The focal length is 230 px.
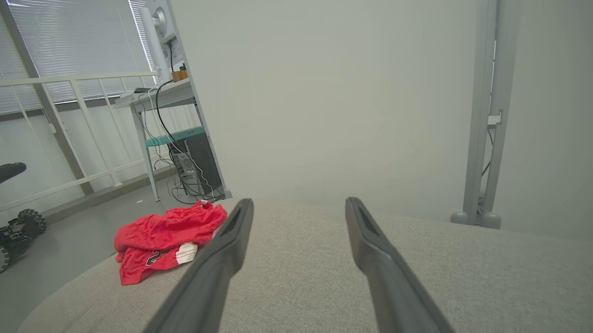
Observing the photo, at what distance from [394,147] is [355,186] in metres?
0.182

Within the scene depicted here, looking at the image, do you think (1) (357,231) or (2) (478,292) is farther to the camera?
(2) (478,292)

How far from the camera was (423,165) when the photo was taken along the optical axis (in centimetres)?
62.5

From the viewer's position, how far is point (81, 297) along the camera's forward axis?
360 mm

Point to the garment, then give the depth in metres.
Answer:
(167, 236), 0.413 metres

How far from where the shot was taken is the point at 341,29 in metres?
0.613

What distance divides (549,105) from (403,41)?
0.337 metres

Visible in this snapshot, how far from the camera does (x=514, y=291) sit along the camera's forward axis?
8.80 inches

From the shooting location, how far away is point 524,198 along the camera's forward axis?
534 mm

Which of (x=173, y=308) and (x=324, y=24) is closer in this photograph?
(x=173, y=308)

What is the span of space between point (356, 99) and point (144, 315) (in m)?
0.652

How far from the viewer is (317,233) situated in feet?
1.295

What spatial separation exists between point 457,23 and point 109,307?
0.832m

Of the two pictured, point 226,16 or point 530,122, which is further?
point 226,16

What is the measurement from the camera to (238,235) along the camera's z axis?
0.087 metres

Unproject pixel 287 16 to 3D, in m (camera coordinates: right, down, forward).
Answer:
(-0.022, -0.442, 0.671)

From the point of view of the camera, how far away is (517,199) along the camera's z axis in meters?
0.544

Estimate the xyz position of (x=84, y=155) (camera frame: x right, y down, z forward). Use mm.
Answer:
(-1655, -84, 1743)
